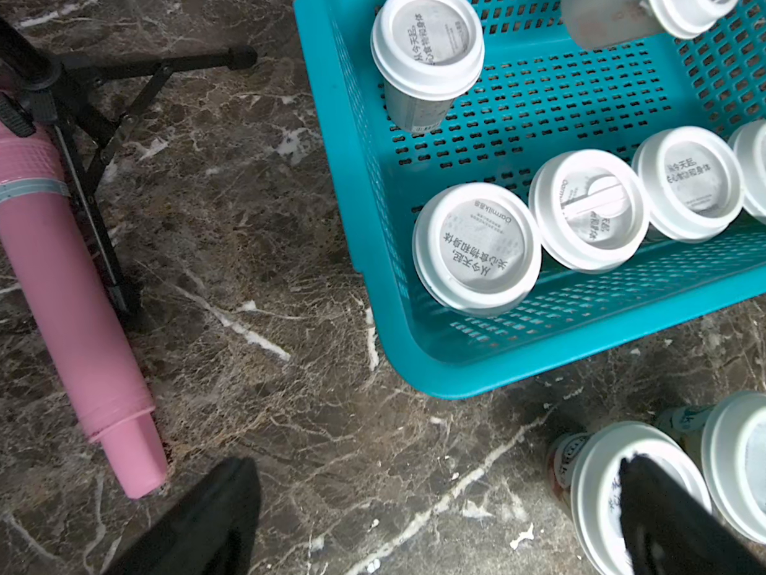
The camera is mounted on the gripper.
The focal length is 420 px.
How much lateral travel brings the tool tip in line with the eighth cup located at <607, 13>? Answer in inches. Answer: From here, 3.8 inches to the right.
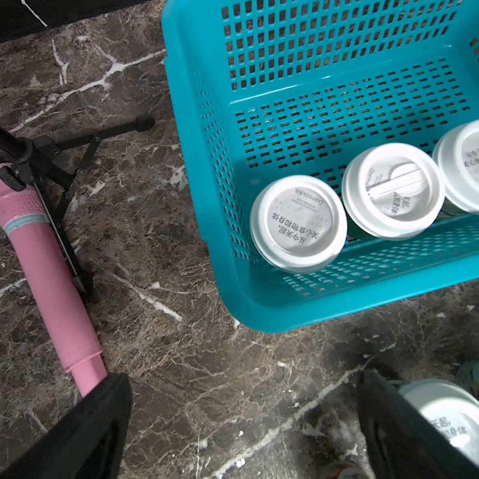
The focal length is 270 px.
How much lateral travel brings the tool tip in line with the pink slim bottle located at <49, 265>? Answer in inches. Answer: From here, 7.1 inches to the left.
